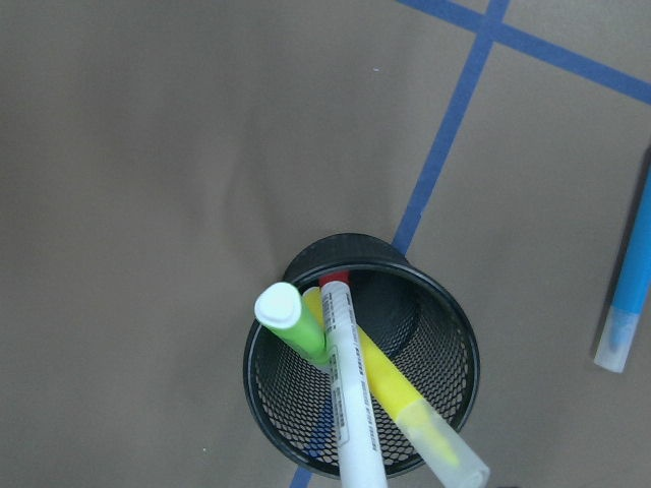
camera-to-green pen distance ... 15.1 centimetres
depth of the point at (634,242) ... 26.1 centimetres
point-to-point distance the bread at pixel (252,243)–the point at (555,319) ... bread not visible
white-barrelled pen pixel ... (351,408)
